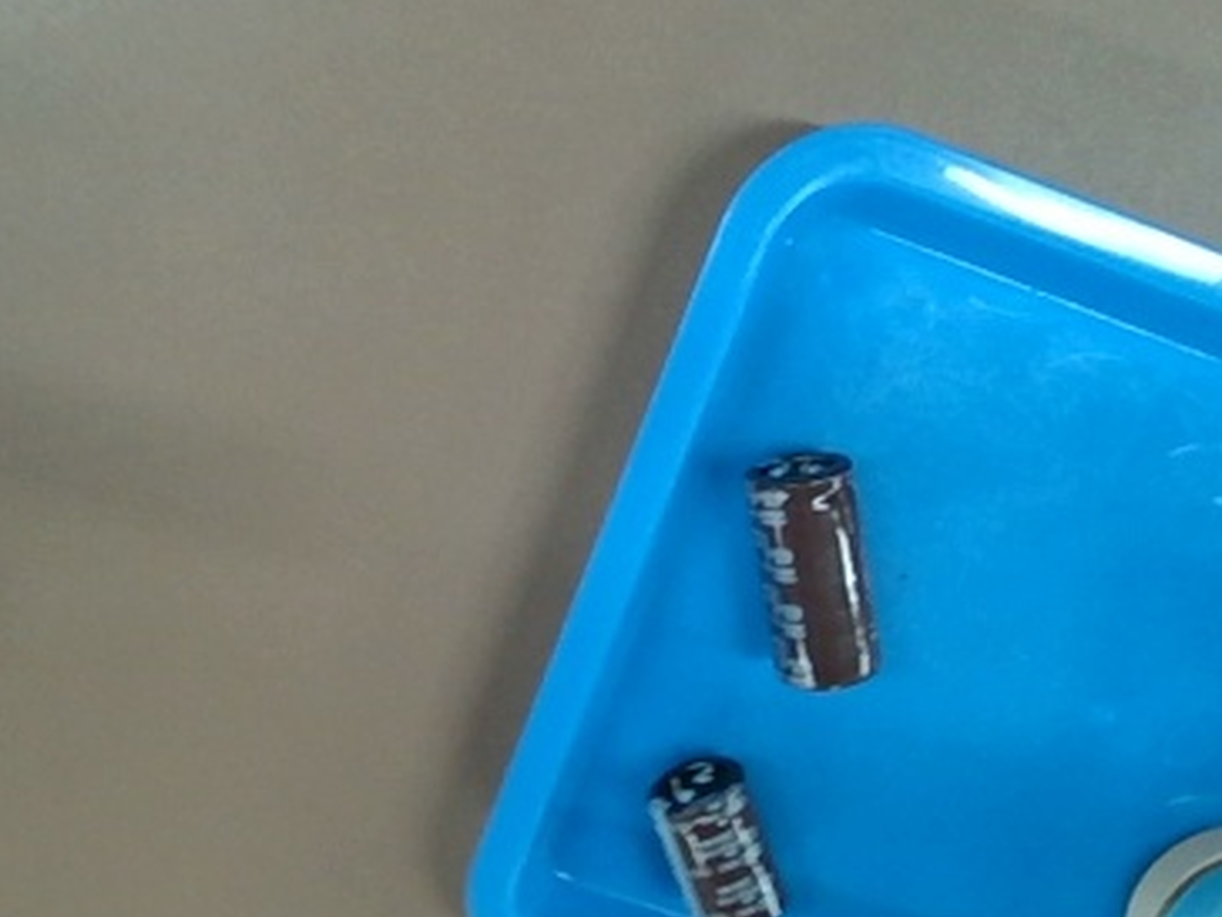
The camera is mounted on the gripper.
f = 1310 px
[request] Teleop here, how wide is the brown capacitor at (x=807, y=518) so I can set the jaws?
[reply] ~2.6 cm.
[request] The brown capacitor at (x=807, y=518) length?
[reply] ~6.5 cm.
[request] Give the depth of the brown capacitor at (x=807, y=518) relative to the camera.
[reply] ~34.5 cm.
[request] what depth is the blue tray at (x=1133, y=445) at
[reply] ~36.8 cm.
